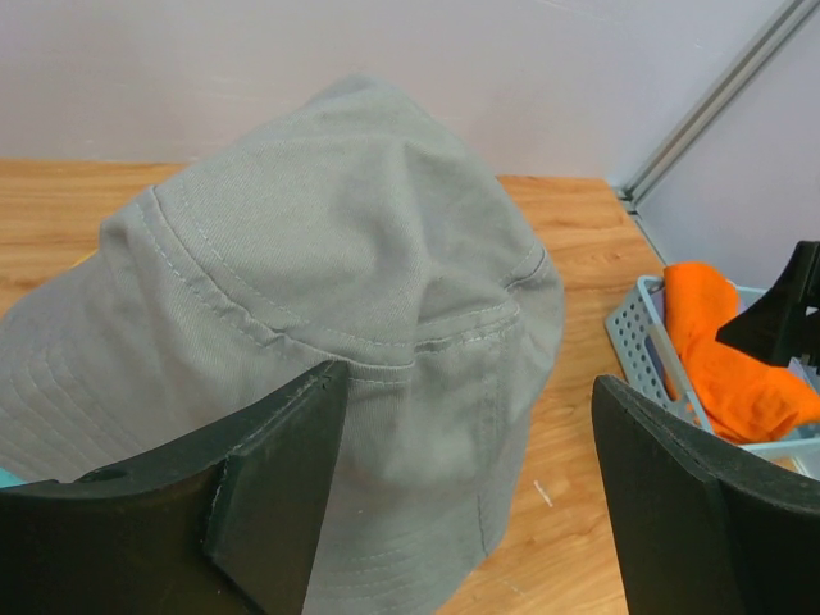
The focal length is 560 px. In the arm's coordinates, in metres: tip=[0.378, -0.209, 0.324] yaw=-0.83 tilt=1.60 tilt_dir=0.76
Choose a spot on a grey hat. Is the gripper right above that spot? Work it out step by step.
Grey hat: pixel (335, 244)
Going straight down, the gripper lands at: (421, 443)
Gap right in the picture ≈ -0.044 m
Gap up in the picture ≈ 0.029 m
Picture right, in the arm's axes = (cos(yaw), sin(yaw)) = (cos(-0.83), sin(-0.83)) = (0.675, -0.738)
Picture up, in the arm's axes = (-sin(yaw), cos(yaw)) = (0.738, 0.675)
Move = gap right × picture right + gap up × picture up = -0.044 × (0.675, -0.738) + 0.029 × (0.738, 0.675) = (-0.008, 0.052) m
Goal = tip + move = (0.378, -0.209) + (-0.008, 0.052) = (0.370, -0.157) m
Distance to move = √((-0.008)² + 0.052²) = 0.053 m
Lined up (within 0.02 m)? 0.053 ≥ 0.02, so no
